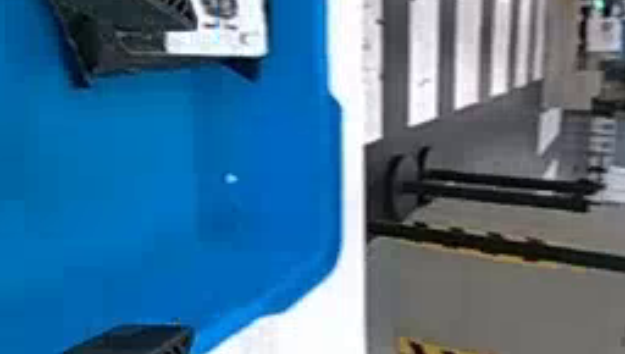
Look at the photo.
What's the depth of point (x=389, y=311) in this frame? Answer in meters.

2.63

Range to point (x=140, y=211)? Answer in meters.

0.32

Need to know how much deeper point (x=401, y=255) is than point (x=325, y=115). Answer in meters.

2.28

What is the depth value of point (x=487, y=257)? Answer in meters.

2.39

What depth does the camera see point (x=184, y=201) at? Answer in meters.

0.35

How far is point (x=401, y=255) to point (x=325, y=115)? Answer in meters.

2.36

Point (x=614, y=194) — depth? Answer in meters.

10.38

